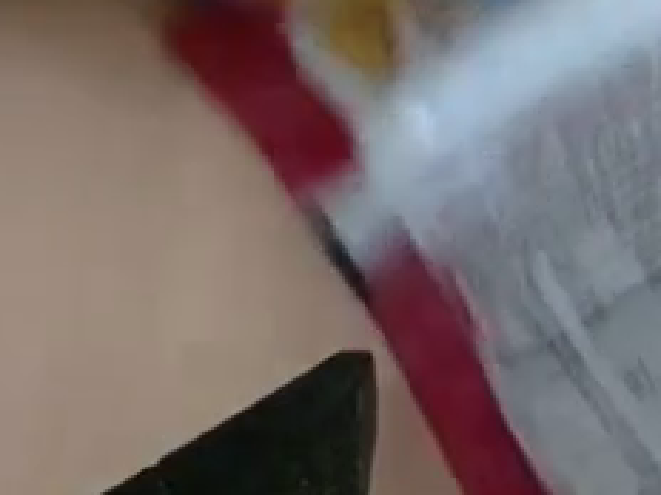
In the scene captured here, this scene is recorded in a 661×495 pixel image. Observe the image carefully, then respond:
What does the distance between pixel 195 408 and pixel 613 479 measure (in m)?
0.066

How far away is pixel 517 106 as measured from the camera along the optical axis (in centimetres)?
9.5

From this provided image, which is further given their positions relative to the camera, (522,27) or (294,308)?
(294,308)

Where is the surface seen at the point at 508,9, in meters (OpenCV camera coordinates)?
(0.019, -0.026, 0.098)

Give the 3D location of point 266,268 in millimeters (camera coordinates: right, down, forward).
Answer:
(-9, 3, 142)

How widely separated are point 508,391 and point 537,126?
1.12 inches

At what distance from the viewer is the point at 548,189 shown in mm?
95

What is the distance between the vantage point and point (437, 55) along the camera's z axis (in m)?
0.099

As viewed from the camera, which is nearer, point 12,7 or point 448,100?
point 448,100

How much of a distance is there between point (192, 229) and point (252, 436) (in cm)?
6.5

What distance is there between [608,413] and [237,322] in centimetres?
6.3

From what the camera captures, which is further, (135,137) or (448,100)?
(135,137)

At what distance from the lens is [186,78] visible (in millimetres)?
149

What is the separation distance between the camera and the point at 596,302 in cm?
9.4

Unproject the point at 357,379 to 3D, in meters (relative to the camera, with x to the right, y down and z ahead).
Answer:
(0.003, 0.014, 0.100)

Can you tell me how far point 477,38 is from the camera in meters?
0.097

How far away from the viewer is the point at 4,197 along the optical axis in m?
0.151

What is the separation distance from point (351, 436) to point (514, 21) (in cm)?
4.7

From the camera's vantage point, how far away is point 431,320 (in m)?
0.105

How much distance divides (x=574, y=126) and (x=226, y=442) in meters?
0.046

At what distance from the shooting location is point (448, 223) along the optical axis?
98mm
